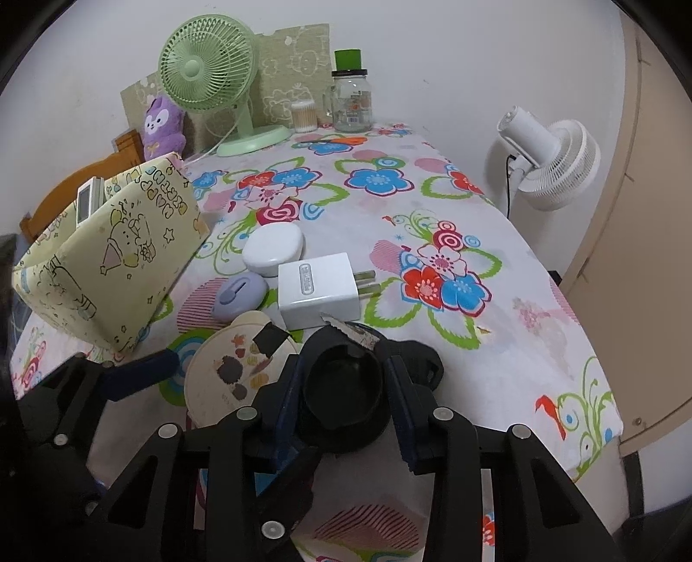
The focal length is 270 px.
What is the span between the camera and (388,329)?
6.13 inches

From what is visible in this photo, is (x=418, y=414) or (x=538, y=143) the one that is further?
(x=538, y=143)

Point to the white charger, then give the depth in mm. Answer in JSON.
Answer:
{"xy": [318, 289], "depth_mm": 149}

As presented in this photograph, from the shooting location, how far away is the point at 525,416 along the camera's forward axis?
10.9cm

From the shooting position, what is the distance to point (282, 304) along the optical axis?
0.14m

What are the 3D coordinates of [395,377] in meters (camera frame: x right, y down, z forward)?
(0.021, 0.032, 0.101)

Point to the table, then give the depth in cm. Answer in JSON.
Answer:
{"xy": [541, 302], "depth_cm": 15.8}

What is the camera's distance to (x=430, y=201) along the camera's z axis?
257 millimetres

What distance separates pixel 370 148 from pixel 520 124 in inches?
15.36

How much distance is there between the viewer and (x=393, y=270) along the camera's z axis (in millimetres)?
189

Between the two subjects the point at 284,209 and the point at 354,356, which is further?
the point at 284,209

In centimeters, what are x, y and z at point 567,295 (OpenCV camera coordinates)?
(108.0, -0.1, 94.8)

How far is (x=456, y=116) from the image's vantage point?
54.9cm

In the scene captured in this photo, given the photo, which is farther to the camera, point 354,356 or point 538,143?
point 538,143

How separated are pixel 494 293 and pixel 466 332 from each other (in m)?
0.04

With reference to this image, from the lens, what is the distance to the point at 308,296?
0.15m

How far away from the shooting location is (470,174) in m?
0.68

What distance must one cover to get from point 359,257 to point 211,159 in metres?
0.48

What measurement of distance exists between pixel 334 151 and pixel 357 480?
0.43 metres
